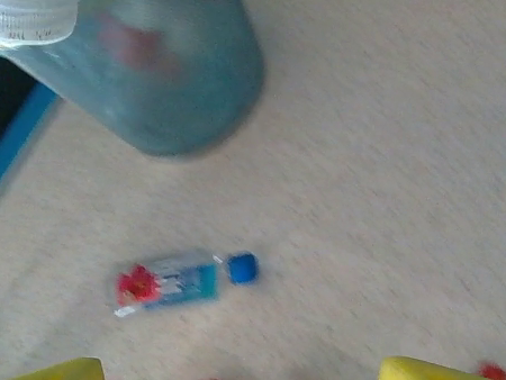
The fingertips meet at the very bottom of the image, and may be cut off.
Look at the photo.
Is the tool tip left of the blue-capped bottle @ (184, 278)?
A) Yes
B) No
B
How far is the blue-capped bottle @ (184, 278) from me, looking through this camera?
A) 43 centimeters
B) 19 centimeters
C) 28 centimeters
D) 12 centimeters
A
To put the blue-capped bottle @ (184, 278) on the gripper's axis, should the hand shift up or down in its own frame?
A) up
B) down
B
